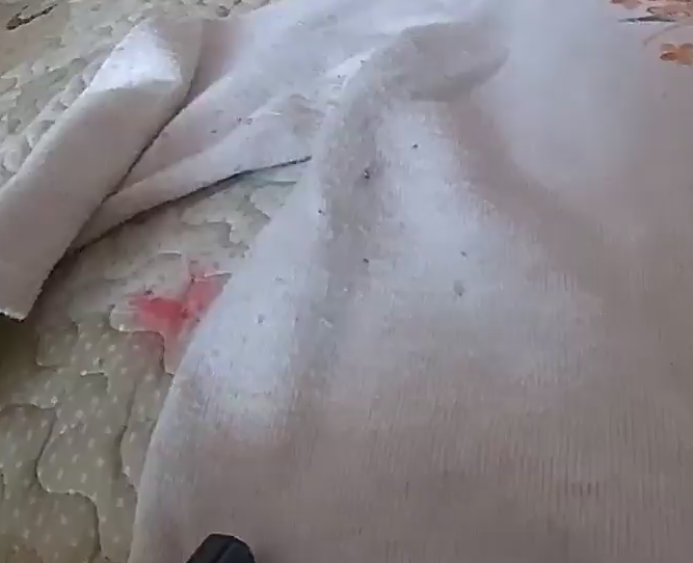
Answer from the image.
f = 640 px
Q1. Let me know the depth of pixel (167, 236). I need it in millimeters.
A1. 194

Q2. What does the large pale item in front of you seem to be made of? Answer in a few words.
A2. Soft knitted fabric

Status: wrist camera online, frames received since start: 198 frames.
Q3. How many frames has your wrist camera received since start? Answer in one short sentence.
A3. It has received 198 frames since start.

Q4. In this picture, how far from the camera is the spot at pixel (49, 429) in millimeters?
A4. 145

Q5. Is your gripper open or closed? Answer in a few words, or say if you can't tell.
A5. Can't tell from this view

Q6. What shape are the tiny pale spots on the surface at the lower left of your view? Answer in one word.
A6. Round

